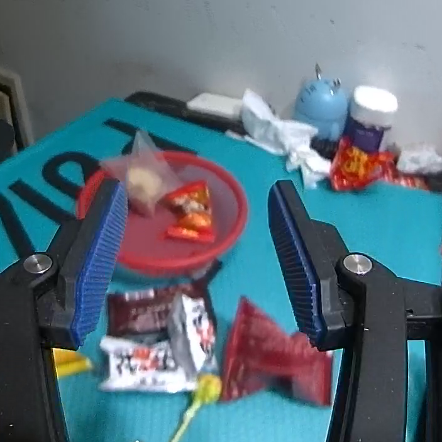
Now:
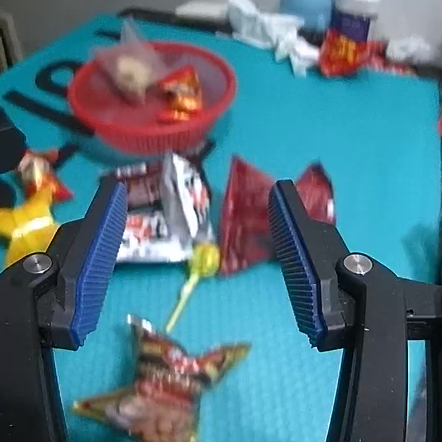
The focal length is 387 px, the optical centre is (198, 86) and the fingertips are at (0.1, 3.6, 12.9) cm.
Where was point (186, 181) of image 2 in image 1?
[194, 320]
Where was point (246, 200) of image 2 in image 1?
[250, 341]
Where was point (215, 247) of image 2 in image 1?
[218, 379]
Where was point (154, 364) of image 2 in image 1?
out of view
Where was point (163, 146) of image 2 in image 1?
[172, 274]
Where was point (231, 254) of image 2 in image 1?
[232, 385]
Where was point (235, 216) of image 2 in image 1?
[239, 352]
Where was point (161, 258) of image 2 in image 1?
[167, 388]
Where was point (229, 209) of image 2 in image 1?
[234, 345]
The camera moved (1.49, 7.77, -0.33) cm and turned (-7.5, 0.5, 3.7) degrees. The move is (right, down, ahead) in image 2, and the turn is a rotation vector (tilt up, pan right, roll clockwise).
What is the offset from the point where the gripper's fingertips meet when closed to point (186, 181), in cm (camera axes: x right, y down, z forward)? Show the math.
Same point in image 1: (194, 320)
Lens distortion: too large to triangulate
Estimated depth ≈ 30.0 cm
Right of the camera ≈ -1.0 cm
Down from the camera ≈ 7.5 cm
From the fingertips = (right, down, depth) − fingertips = (-1.0, 7.5, 30.0) − (0.1, 3.6, 12.9) = (-1.1, 3.9, 17.1) cm
Between the fingers? no
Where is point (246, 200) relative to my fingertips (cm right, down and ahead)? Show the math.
Same point in image 1: (250, 341)
Lens distortion: too large to triangulate
Estimated depth ≈ 28.8 cm
Right of the camera ≈ 3.7 cm
Down from the camera ≈ 8.8 cm
From the fingertips = (right, down, depth) − fingertips = (3.7, 8.8, 28.8) − (0.1, 3.6, 12.9) = (3.6, 5.2, 15.9) cm
Between the fingers? no
